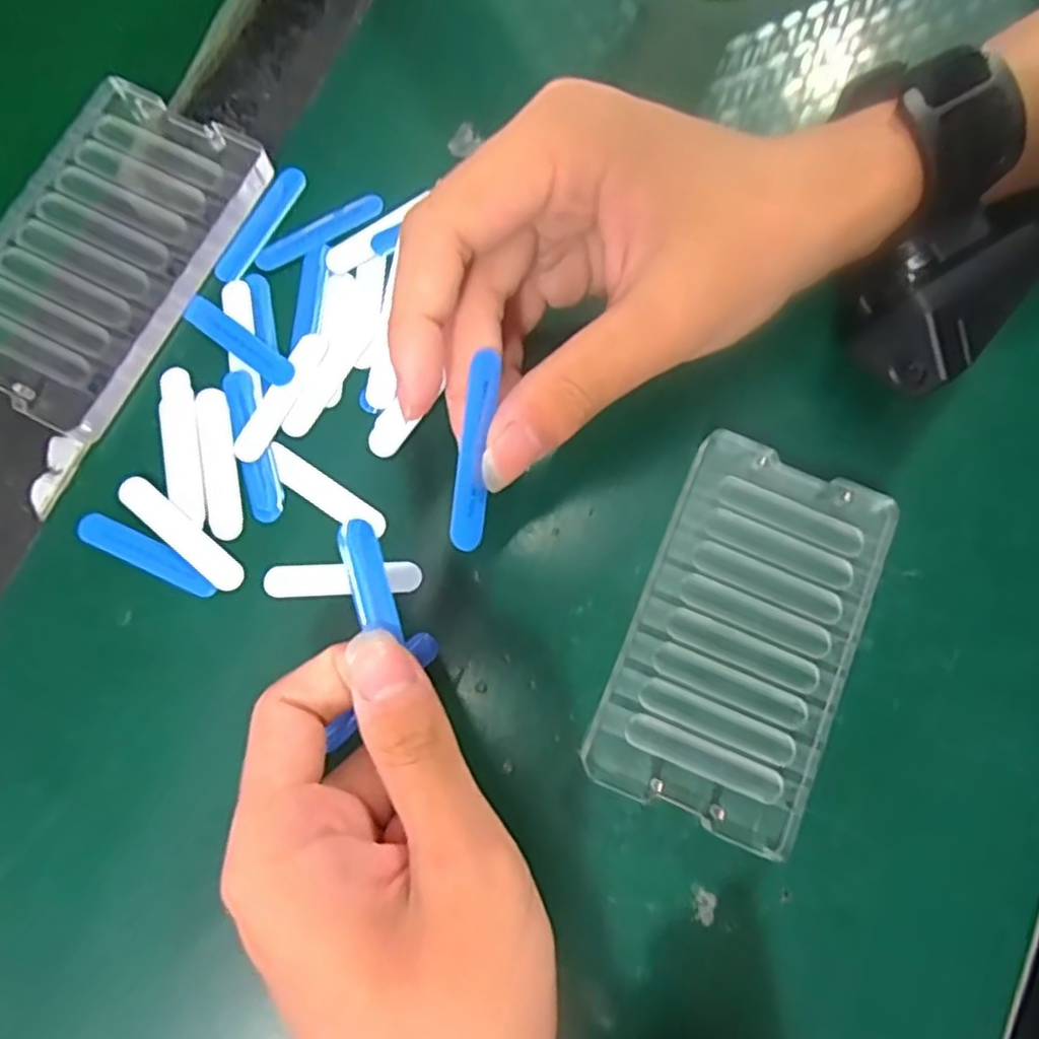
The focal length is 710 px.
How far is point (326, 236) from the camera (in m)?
0.26
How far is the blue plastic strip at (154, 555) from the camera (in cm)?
23.2
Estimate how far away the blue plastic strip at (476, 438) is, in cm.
18.1
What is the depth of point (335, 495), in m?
0.24
